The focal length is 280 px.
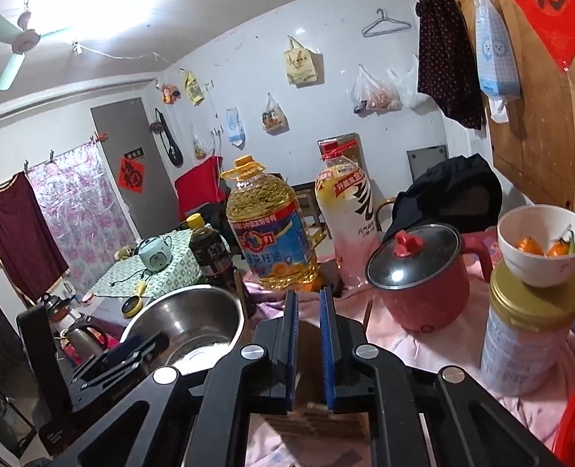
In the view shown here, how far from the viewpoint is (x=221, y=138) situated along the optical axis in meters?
2.780

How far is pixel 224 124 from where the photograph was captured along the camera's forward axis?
269.5 centimetres

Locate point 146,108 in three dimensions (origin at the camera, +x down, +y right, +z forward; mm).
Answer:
(-1476, -1718, 2802)

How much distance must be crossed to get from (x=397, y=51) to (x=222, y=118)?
1820 millimetres

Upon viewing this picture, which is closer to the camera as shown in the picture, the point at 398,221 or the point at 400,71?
the point at 398,221

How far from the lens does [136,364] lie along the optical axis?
19.6 centimetres

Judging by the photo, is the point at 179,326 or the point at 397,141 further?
the point at 397,141

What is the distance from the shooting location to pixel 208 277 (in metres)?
0.592

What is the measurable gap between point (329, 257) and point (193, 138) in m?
2.696

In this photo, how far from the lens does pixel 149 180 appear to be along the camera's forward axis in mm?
2846

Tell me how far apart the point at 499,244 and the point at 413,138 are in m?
2.294

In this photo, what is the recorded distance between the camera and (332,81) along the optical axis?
7.085 ft

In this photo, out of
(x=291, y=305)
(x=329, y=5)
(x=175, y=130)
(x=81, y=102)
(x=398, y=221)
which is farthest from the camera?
(x=175, y=130)

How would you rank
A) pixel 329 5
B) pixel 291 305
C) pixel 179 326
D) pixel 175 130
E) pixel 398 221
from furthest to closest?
pixel 175 130 → pixel 329 5 → pixel 398 221 → pixel 179 326 → pixel 291 305

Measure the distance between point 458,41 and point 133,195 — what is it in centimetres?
298.5

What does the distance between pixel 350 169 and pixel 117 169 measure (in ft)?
9.038

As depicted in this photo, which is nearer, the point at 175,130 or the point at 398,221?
the point at 398,221

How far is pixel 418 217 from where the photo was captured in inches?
28.29

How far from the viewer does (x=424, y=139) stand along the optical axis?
7.038 ft

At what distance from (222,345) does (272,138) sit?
2.357m

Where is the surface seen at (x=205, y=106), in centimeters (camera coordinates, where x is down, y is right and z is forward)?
(-133.0, -88.5, 266.3)

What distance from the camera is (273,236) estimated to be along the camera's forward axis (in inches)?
23.39

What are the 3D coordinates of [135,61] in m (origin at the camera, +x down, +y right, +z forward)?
(-1.595, -1.467, 1.982)
